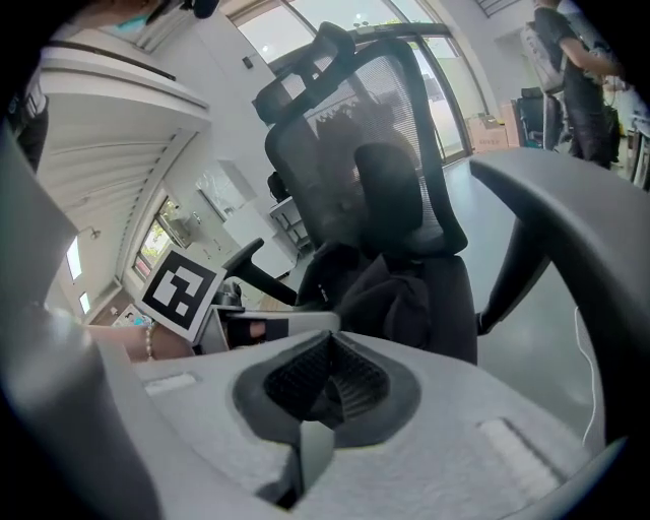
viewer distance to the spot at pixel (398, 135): 10.7 inches
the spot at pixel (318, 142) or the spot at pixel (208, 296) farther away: the spot at pixel (318, 142)
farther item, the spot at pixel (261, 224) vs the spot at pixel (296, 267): the spot at pixel (296, 267)
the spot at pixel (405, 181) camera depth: 12.0 inches
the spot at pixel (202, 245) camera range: 72.6 inches
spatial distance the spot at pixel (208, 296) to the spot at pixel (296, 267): 77.8 inches
